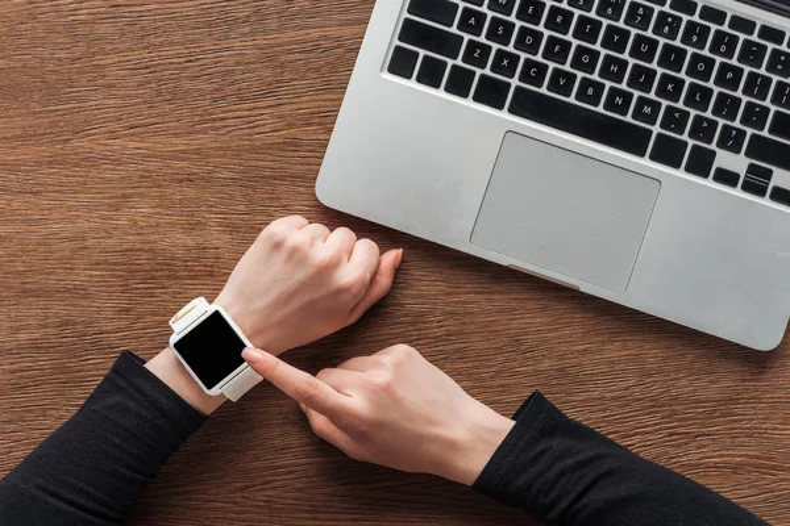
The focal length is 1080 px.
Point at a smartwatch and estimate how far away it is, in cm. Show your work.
Location: (212, 349)
Opposite edges: (184, 307), (241, 395)
Size in the image = √((241 - 184)² + (395 - 307)²) = 105 px
Real size ≈ 6.8 cm
Distance from the camera = focal length · real size / size in the image = 1080 · 6.8 / 105 = 69.9 cm
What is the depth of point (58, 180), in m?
0.729
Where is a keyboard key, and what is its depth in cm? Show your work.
Location: (581, 121)
Opposite edges: (512, 99), (648, 143)
Size in the image = √((648 - 512)² + (143 - 99)²) = 143 px
Real size ≈ 9.1 cm
Distance from the camera = focal length · real size / size in the image = 1080 · 9.1 / 143 = 68.7 cm
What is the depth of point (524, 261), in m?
0.703
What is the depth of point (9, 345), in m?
0.731
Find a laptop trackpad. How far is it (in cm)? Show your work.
Location: (565, 212)
Opposite edges: (489, 187), (643, 237)
Size in the image = √((643 - 489)² + (237 - 187)²) = 162 px
Real size ≈ 10.5 cm
Distance from the camera = focal length · real size / size in the image = 1080 · 10.5 / 162 = 70.0 cm
